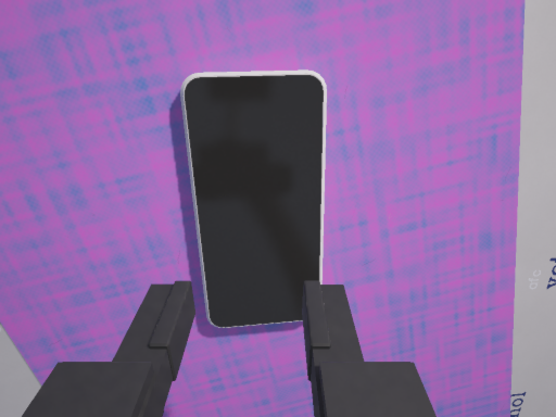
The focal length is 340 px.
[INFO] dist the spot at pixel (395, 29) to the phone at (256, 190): 10.2 cm
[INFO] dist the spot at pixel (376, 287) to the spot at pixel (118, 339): 16.1 cm
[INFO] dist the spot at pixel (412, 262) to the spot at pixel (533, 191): 8.2 cm
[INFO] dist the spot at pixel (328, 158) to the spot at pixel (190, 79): 7.8 cm
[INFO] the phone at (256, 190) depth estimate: 17.3 cm
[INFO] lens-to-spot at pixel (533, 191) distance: 20.0 cm
